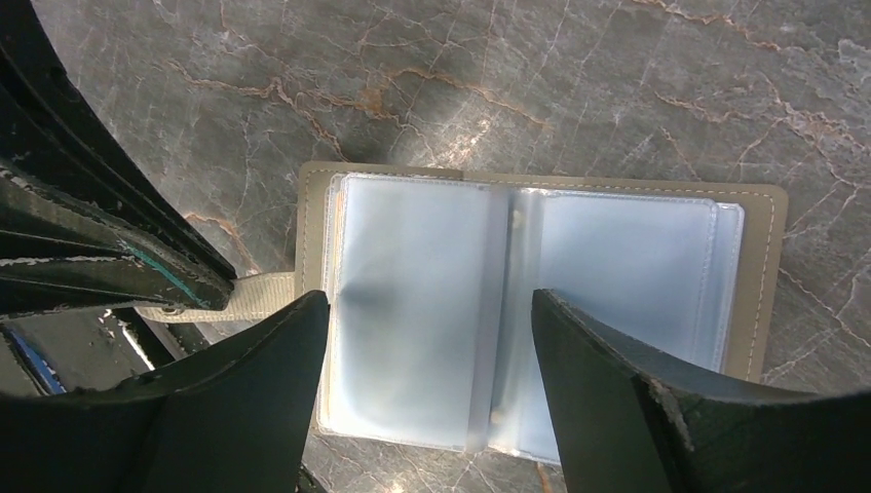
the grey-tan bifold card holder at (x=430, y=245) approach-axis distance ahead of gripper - 0.6 inches
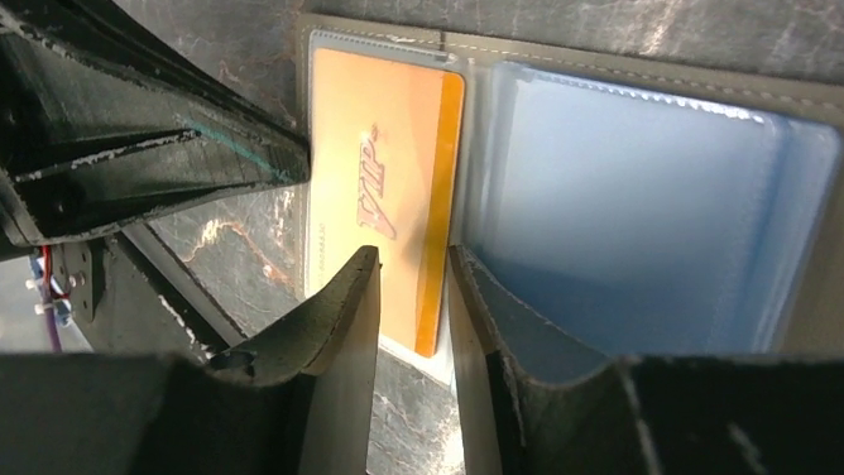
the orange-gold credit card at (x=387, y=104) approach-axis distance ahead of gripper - 1.5 inches
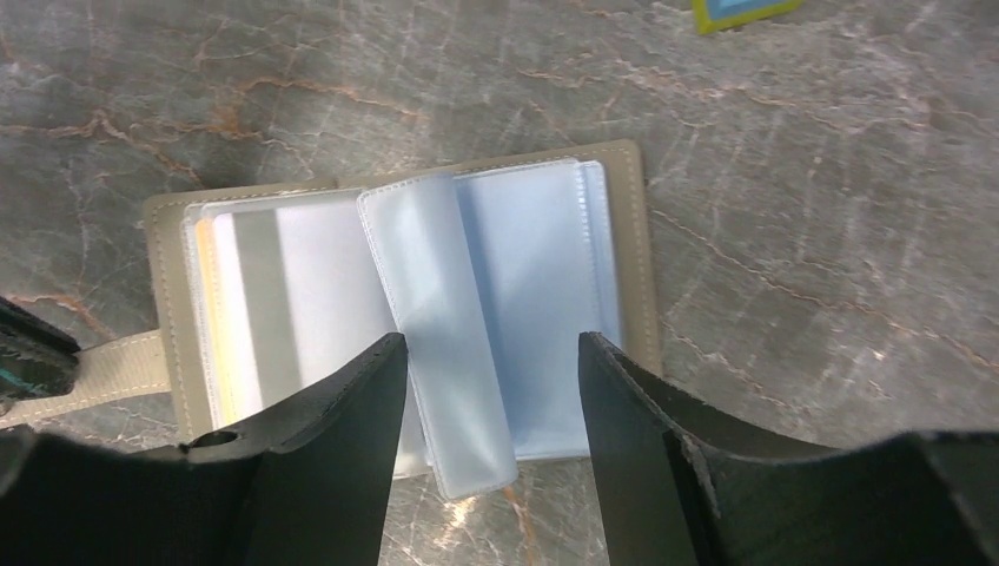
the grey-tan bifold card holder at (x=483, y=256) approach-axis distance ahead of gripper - 1.0 inches
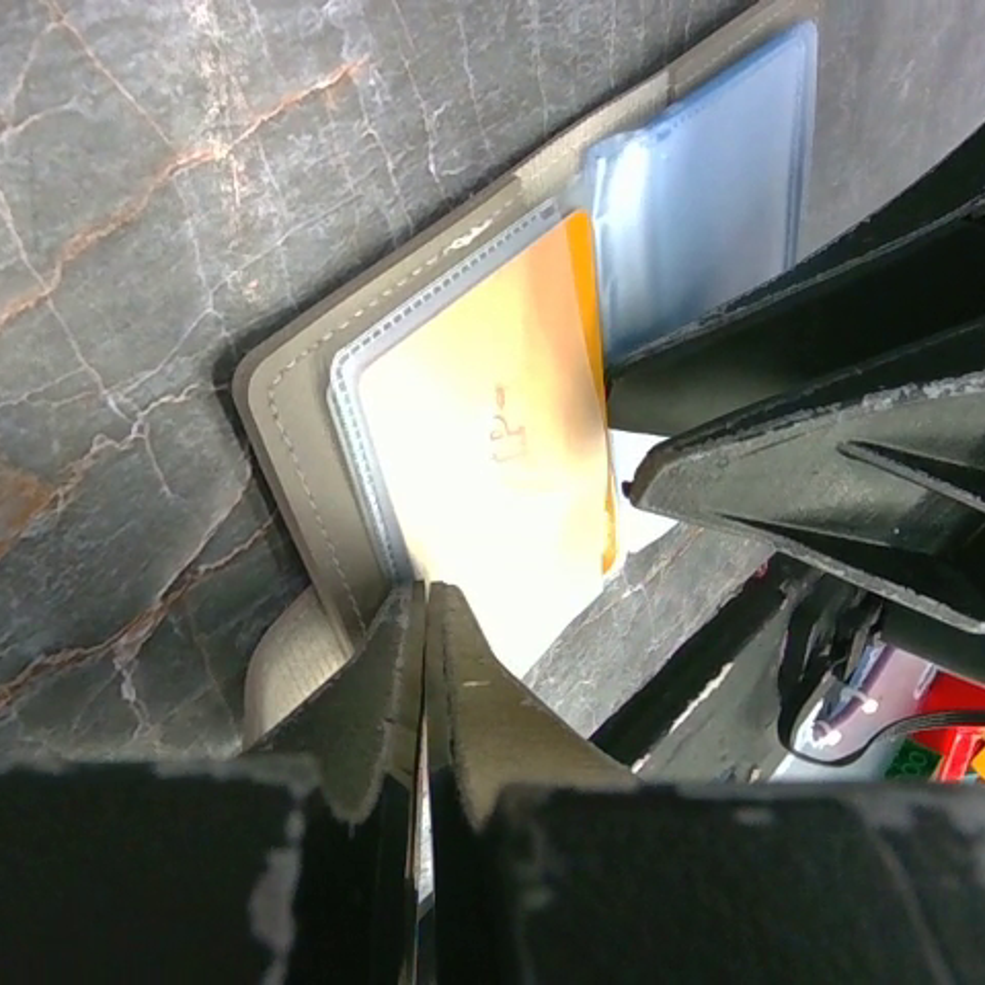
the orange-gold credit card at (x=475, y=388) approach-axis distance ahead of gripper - 0.9 inches
